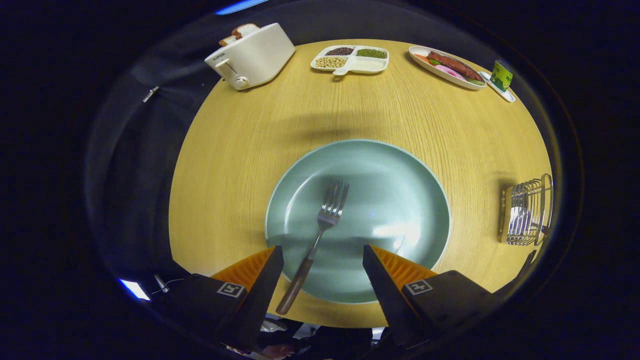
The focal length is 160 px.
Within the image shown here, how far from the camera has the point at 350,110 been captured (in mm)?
215

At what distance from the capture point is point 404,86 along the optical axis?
20.5cm

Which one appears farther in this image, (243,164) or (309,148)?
(243,164)

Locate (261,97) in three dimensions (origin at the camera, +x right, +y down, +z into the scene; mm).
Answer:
(-130, -212, 273)

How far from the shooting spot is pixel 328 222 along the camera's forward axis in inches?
7.05

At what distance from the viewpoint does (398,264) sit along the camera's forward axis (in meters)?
0.101

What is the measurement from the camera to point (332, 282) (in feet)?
0.536

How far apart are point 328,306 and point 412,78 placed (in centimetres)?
44.5

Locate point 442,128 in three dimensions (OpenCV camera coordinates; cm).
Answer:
(17.0, -9.5, 17.6)

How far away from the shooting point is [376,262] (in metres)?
0.113

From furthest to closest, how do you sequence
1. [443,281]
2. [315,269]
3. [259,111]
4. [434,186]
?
1. [259,111]
2. [315,269]
3. [434,186]
4. [443,281]

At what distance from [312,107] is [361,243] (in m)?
0.234

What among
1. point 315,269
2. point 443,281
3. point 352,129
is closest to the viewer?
point 443,281

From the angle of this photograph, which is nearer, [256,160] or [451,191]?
[451,191]

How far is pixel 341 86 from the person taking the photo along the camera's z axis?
0.232 m

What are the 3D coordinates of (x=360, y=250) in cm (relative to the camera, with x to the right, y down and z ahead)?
(4.0, 8.2, 16.8)

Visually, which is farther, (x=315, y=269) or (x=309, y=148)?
(x=309, y=148)

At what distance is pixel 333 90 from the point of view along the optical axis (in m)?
0.233

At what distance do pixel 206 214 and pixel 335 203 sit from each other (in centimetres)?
23.7

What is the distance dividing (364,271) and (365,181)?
12.0 centimetres

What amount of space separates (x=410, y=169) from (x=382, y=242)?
98mm

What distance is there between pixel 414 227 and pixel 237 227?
239 millimetres

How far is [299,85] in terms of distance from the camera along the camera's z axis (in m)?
0.255
